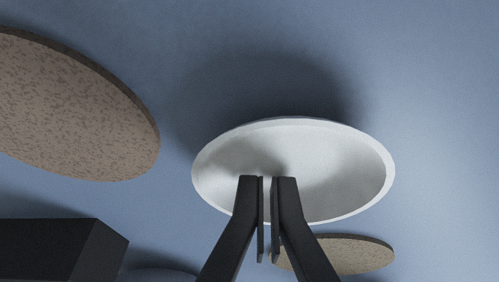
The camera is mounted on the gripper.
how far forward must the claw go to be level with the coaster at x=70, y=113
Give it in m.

0.007 meters

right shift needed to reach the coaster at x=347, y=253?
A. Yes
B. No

A. Yes

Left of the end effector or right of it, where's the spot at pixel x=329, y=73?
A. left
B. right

B. right

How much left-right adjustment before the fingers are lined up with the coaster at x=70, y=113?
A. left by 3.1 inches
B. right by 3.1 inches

A. left by 3.1 inches

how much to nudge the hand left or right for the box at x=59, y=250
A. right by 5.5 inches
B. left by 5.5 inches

B. left by 5.5 inches

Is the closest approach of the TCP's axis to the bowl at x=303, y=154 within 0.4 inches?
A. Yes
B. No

B. No

